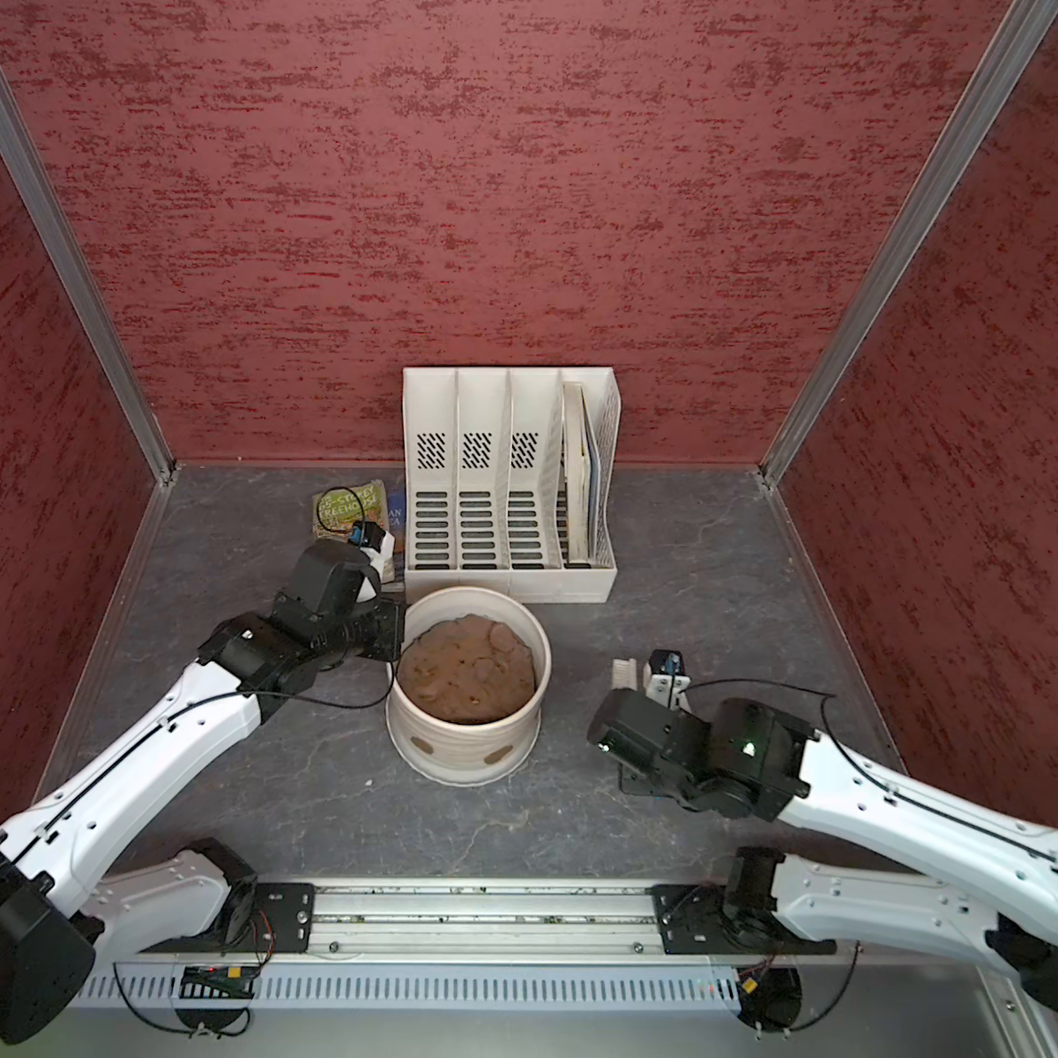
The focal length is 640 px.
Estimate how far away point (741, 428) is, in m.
1.209
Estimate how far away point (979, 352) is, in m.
0.804
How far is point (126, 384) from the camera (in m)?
1.096
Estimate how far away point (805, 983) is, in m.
0.723
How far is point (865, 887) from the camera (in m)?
0.578
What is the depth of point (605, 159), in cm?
83.5
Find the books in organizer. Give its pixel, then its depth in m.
(582, 465), 0.918 m
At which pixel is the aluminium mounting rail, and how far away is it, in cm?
(364, 931), 75.3 cm
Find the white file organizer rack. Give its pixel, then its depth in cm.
(512, 475), 116.4 cm
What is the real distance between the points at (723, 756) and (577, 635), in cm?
51.6
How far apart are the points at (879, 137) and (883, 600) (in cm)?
64.2
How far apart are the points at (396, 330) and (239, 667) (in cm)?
68.0
